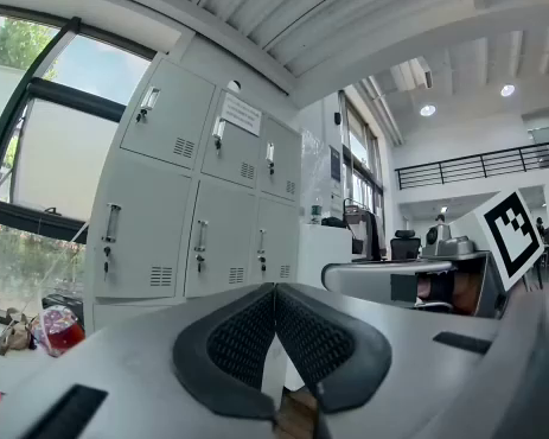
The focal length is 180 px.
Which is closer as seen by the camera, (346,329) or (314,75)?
(346,329)

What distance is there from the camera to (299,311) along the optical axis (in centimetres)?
9.0

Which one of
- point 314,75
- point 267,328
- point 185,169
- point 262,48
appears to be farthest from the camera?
point 314,75

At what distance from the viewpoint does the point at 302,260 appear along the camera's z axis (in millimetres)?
980

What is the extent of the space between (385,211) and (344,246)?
4761 mm

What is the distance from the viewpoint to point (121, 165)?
1.391ft

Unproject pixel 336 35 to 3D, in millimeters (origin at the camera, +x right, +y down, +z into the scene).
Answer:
(559, -1583, 1043)

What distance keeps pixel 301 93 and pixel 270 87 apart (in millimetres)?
333

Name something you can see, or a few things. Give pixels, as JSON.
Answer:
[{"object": "railed gallery", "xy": [473, 166]}]

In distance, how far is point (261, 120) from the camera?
0.830 m

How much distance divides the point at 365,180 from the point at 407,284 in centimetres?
464.7

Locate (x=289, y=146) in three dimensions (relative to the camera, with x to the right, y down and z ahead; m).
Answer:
(0.091, -0.420, 0.978)

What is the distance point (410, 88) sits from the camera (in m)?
3.311

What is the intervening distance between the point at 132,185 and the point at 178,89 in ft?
1.363

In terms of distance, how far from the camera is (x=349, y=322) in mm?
69

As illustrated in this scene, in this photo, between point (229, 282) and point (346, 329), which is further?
point (229, 282)

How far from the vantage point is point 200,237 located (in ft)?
2.025

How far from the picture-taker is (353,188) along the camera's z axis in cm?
345.5
